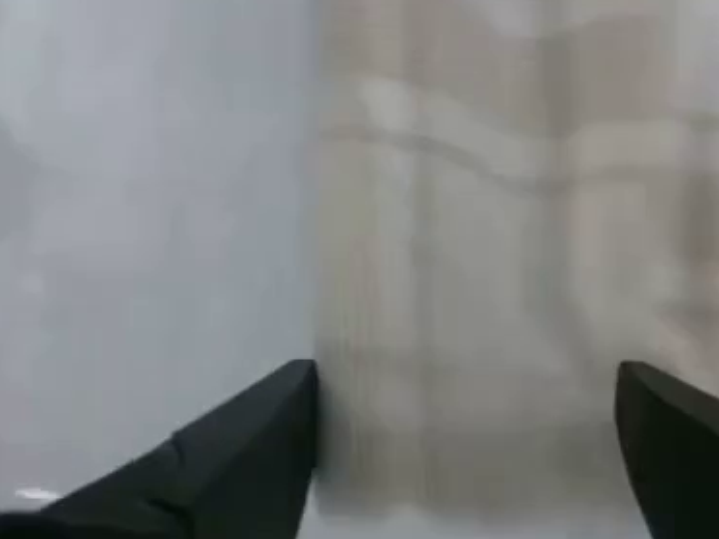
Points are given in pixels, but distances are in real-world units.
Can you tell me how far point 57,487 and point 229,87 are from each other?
124mm

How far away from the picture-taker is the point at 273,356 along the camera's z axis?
16.4 cm

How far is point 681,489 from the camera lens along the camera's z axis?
8.1 cm

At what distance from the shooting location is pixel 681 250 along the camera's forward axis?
11.7 cm

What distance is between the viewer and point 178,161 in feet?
0.58

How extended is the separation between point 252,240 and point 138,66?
62 millimetres

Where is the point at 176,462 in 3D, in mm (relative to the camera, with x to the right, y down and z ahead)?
(-20, 21, 69)

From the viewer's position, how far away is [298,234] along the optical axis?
0.530 feet

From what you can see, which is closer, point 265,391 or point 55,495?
point 265,391

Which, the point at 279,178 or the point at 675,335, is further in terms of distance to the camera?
the point at 279,178

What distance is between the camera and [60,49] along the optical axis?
0.628 ft

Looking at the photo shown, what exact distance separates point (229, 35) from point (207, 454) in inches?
5.19

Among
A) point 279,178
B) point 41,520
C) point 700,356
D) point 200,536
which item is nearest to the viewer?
point 41,520

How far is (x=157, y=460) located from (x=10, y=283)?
0.492ft

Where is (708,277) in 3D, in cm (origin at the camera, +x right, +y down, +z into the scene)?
(6.7, 0.1, 11.5)

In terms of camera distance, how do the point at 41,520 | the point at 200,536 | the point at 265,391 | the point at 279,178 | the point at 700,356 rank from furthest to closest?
the point at 279,178 → the point at 700,356 → the point at 265,391 → the point at 200,536 → the point at 41,520

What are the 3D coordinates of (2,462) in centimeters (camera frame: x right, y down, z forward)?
(-10.5, 5.7, 19.4)

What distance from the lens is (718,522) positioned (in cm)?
7.4

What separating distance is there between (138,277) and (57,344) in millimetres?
34

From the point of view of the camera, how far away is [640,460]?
0.09 m

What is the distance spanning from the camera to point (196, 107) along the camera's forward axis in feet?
0.57

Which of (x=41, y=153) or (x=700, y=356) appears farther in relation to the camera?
(x=41, y=153)

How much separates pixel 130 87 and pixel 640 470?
0.16m
